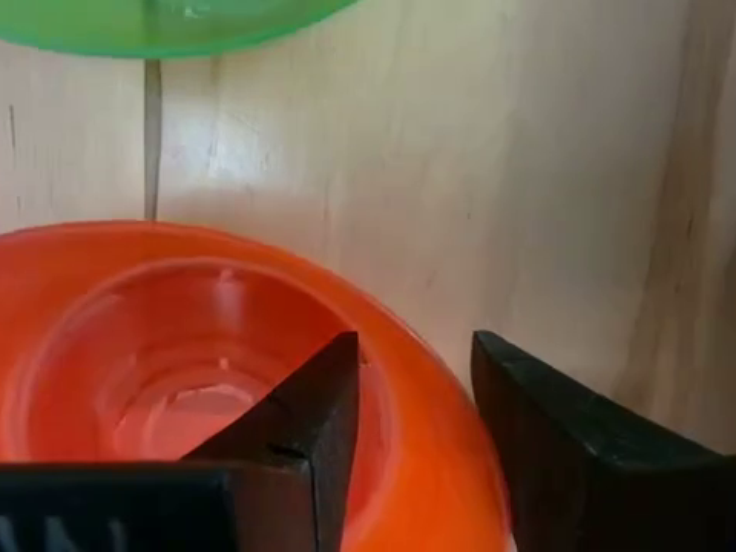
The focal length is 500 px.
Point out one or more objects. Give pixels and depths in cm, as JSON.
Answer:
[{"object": "red-orange bowl", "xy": [167, 353], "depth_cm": 11.5}]

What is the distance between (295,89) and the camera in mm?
114

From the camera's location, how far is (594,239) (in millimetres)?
129

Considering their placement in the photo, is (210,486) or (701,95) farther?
(701,95)

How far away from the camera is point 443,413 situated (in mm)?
105

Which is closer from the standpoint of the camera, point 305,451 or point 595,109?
point 305,451

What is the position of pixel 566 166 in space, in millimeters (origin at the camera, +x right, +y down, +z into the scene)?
(50, -27, 125)

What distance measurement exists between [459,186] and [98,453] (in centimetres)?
10.4

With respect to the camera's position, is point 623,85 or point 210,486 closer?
point 210,486

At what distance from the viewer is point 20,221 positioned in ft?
0.37

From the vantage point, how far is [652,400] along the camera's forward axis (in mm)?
137

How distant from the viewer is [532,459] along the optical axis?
0.252 feet

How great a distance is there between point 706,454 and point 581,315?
75 millimetres

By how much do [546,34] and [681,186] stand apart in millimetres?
53

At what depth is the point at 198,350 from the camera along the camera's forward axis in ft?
0.38

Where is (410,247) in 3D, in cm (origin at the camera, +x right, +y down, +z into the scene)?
(1.0, -0.7, 12.4)

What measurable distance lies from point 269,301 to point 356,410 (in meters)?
0.03

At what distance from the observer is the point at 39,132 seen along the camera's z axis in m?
0.11
